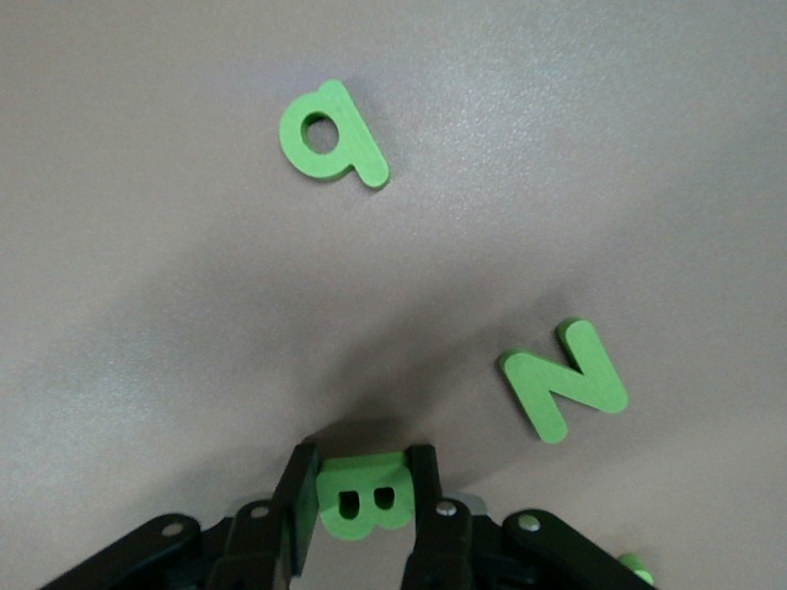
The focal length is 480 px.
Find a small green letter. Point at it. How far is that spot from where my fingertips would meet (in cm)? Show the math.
Where the fingertips would meet: pixel (364, 470), depth: about 16.4 cm
Small green letter: pixel (357, 150), depth: about 13.6 cm
Forward = object depth - fingertip depth = 13.6 - 16.4 = -2.8 cm
Right of the fingertips: about 0.0 cm
Down from the fingertips: about -10.2 cm
Straight-line distance = sqrt(forward^2 + right^2 + down^2) = sqrt((-2.8)^2 + 0.0^2 + (-10.2)^2) = 10.6 cm
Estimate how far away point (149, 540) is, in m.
0.104
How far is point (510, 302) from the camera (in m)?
0.147
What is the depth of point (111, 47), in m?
0.139
